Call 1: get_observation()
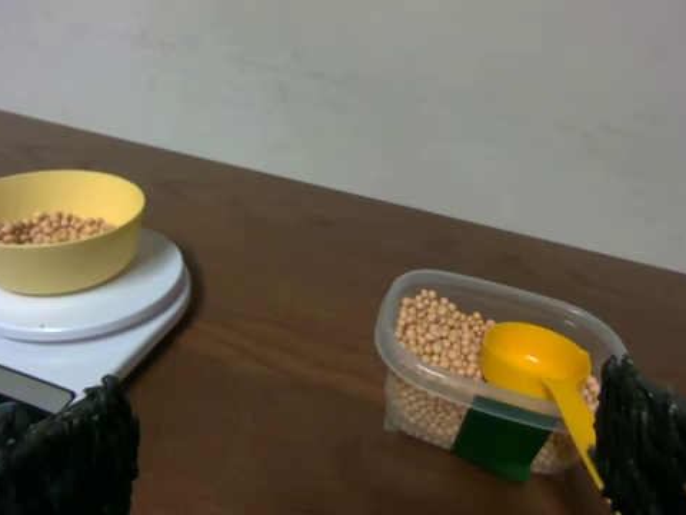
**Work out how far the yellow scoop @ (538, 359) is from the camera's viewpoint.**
~10.9 inches

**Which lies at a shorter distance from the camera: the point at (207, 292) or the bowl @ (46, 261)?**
the bowl @ (46, 261)

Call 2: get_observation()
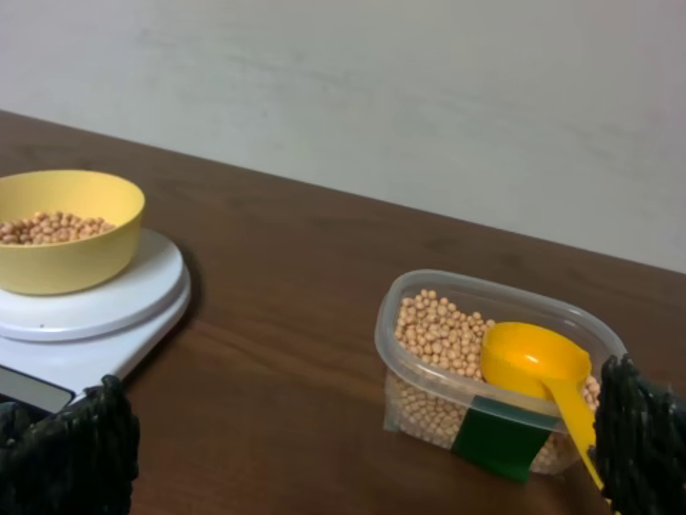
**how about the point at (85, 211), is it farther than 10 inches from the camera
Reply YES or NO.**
YES

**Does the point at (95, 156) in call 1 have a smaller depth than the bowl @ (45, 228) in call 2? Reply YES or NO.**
NO

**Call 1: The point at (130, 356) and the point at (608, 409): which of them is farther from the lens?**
the point at (130, 356)

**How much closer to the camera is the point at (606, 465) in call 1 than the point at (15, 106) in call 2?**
23.8 inches

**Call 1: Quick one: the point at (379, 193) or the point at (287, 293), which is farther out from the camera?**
the point at (379, 193)

